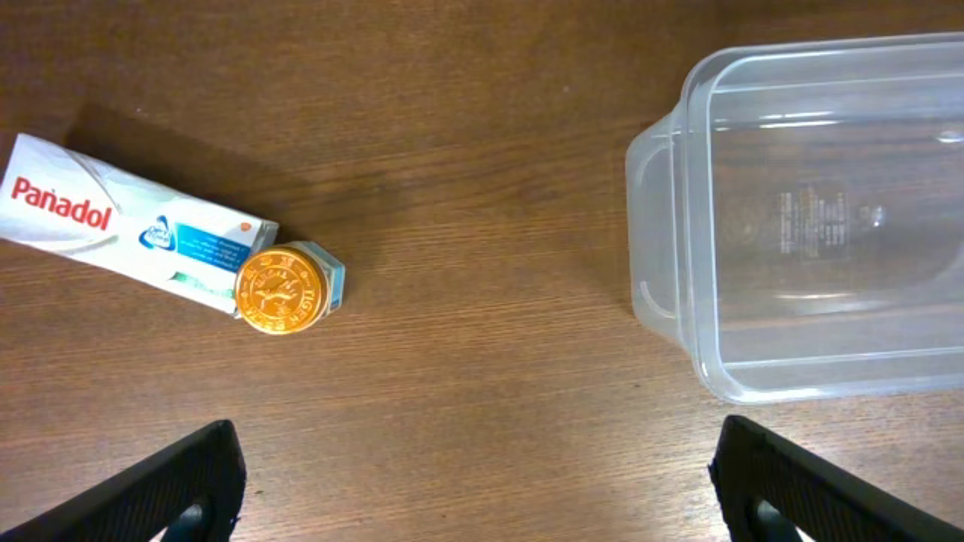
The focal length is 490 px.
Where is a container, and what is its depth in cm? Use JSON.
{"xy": [794, 173], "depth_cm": 28.1}
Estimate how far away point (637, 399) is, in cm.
28.4
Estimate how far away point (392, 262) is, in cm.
26.9
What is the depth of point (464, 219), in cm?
27.0
